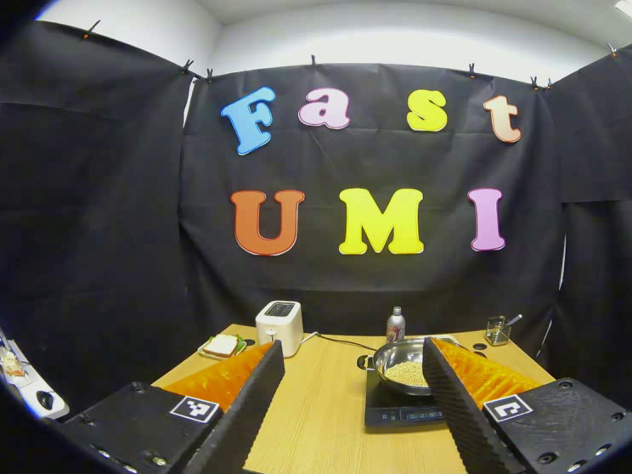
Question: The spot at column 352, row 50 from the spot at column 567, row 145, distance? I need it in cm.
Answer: That's roughly 111.1 cm.

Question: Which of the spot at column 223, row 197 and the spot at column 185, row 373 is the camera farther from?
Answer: Looks like the spot at column 223, row 197.

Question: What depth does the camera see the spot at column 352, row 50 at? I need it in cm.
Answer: Roughly 102.1 cm.

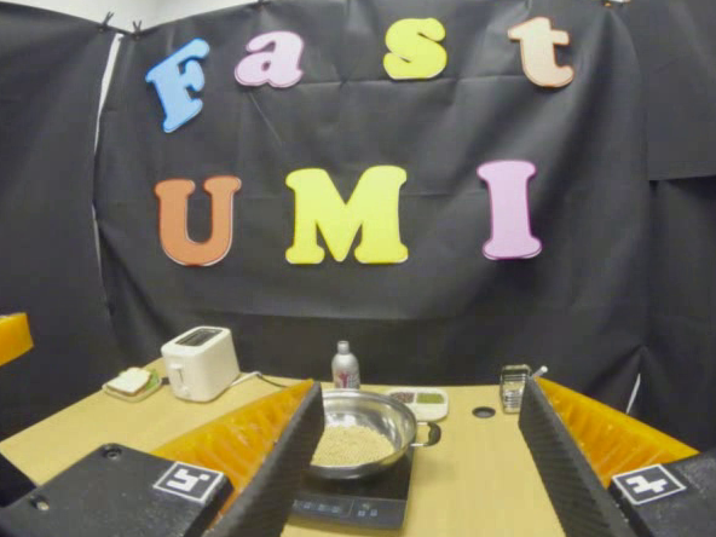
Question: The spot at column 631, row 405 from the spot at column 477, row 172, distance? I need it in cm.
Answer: That's roughly 97.7 cm.

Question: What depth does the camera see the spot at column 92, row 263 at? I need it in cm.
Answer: Roughly 117.2 cm.

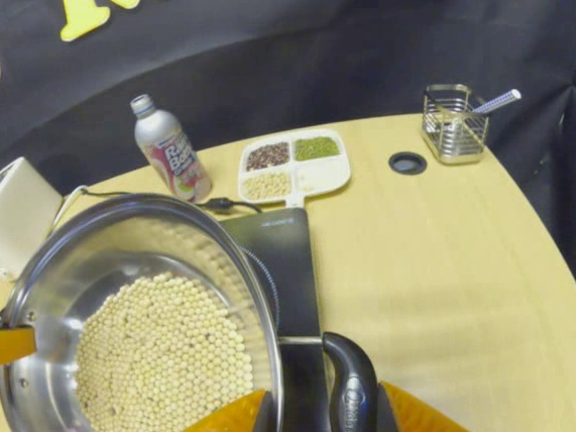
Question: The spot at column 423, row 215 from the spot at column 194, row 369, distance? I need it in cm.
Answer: That's roughly 30.5 cm.

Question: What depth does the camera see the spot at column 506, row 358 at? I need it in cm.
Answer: Roughly 21.8 cm.

